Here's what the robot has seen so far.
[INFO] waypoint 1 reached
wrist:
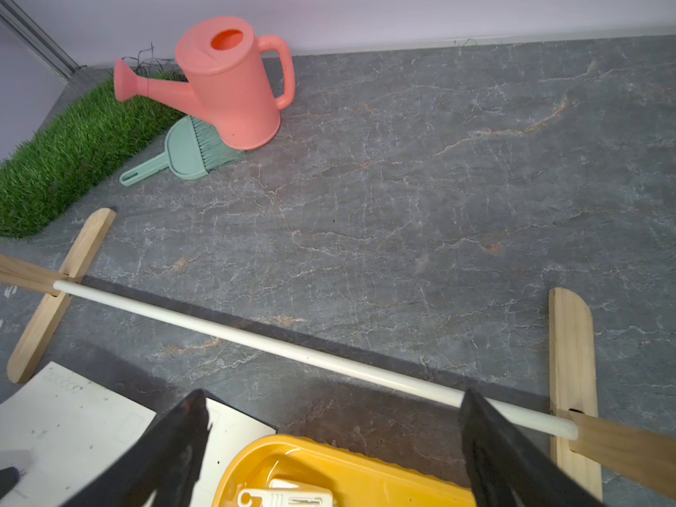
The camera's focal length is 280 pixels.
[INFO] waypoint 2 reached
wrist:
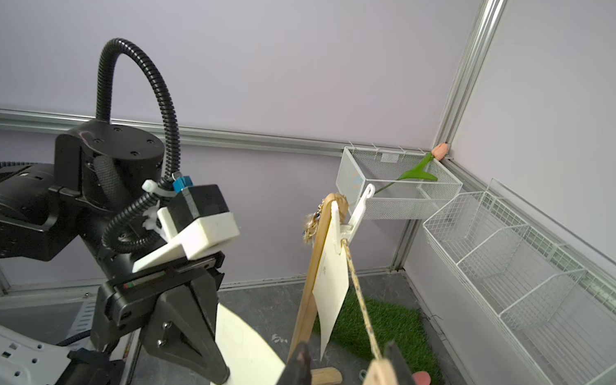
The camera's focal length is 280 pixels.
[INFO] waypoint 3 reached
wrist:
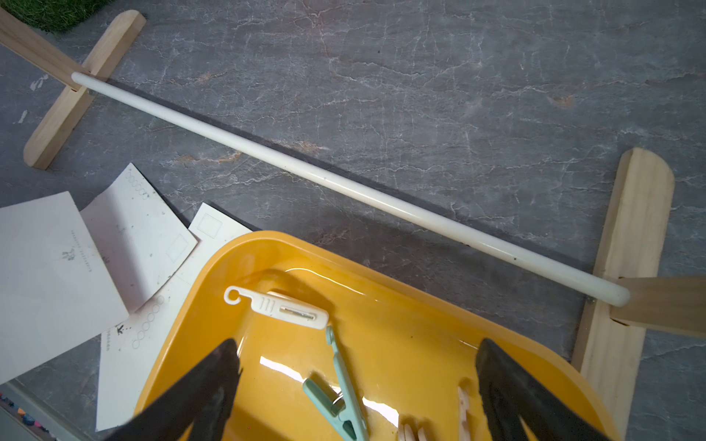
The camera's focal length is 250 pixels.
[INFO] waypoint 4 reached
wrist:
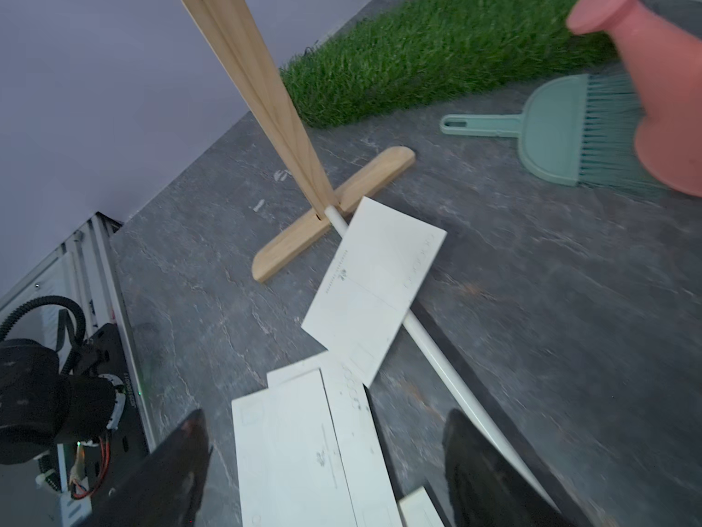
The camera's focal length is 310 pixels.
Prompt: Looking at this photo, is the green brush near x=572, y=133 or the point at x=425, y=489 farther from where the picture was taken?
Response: the green brush near x=572, y=133

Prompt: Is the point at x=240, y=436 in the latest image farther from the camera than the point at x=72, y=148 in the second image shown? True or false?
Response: true

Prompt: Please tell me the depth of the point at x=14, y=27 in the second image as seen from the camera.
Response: 0.510 metres

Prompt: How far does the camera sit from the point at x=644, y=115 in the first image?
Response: 0.338 metres

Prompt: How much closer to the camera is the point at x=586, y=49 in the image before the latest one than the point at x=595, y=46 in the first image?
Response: 0.152 metres

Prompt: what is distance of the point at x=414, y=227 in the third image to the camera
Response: 0.215 metres

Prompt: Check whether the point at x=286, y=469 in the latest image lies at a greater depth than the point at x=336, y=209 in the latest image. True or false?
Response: false

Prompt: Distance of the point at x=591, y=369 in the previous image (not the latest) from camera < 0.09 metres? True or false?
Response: false

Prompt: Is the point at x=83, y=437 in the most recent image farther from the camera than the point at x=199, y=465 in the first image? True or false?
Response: true

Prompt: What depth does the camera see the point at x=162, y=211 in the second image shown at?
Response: 0.209 metres

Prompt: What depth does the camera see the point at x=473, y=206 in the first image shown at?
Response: 0.331 metres

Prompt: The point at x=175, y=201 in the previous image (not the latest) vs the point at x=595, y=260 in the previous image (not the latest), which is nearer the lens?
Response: the point at x=595, y=260 in the previous image (not the latest)

